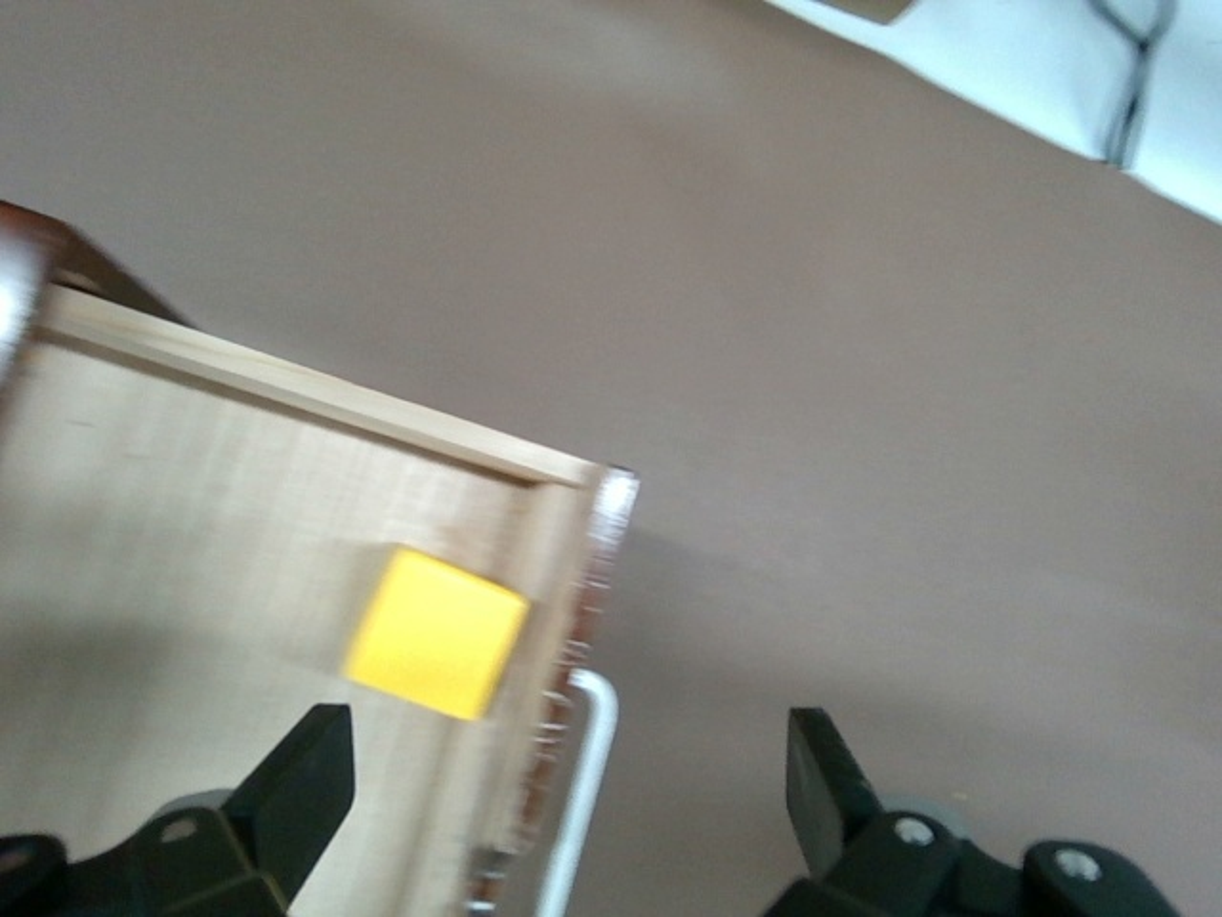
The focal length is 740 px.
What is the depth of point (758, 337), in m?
0.487
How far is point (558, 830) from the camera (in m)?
0.429
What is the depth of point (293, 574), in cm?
29.7
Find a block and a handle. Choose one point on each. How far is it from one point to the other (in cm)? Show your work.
Block: at (436, 633), depth ≈ 26.4 cm
Handle: at (583, 784), depth ≈ 43.5 cm
Difference in the image plane ≈ 13.5 cm
Depth difference = 43.5 − 26.4 = 17.1 cm
Straight-line distance = √(difference in the image plane² + depth difference²) = √(13.5² + 17.1²) = 21.8 cm
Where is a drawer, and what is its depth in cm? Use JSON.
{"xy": [174, 537], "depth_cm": 28.3}
